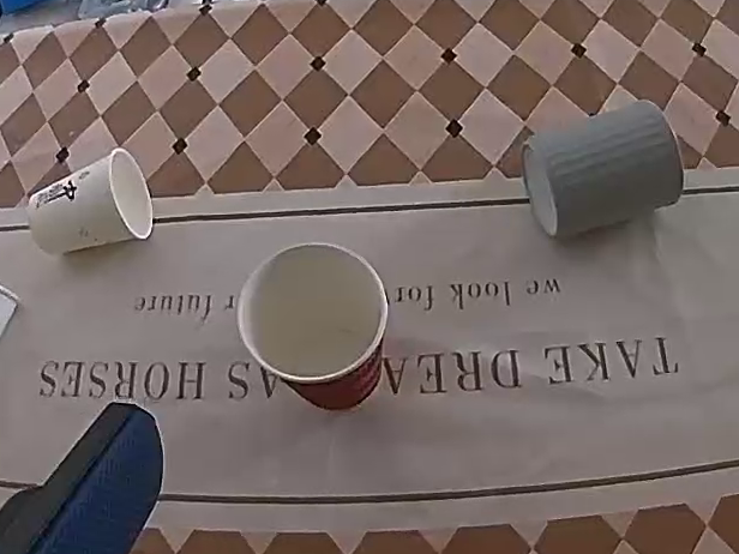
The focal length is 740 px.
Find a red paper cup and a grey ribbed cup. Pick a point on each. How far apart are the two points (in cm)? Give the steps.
Red paper cup: pixel (314, 307), depth ≈ 45.0 cm
Grey ribbed cup: pixel (614, 167), depth ≈ 51.6 cm
Offset across the image ≈ 21.8 cm
Depth offset = 51.6 - 45.0 = 6.6 cm
Distance = √(offset across the image² + depth offset²) = √(21.8² + 6.6²) = 22.8 cm
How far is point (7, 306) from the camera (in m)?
0.501
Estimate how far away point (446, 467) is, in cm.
47.6
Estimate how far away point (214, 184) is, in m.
0.596
